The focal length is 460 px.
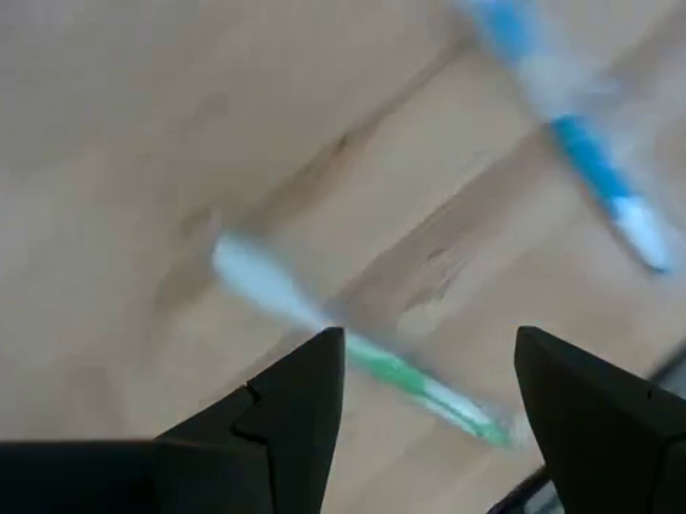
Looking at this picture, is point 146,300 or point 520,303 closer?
point 146,300

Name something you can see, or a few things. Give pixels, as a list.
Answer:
- wrapped green toothbrush [352,343]

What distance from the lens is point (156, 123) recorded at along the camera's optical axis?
0.143 meters

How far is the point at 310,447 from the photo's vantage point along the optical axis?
77 millimetres

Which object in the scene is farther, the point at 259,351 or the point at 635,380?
the point at 259,351

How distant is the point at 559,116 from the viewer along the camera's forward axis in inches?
7.08

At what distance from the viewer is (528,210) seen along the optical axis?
7.60 inches

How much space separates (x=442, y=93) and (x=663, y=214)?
0.469 feet

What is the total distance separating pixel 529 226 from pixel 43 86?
0.177 m

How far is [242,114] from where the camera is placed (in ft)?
0.486

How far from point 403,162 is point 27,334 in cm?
13.7

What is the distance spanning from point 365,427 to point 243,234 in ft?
0.359

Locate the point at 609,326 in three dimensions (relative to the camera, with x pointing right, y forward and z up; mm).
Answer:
(145, 238, -38)

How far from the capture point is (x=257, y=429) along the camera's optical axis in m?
0.062

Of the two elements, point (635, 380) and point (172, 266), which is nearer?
point (635, 380)

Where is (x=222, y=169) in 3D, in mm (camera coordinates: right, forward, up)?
(-38, 153, 28)

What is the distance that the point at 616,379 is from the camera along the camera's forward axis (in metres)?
0.072

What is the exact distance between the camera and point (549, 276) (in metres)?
0.211
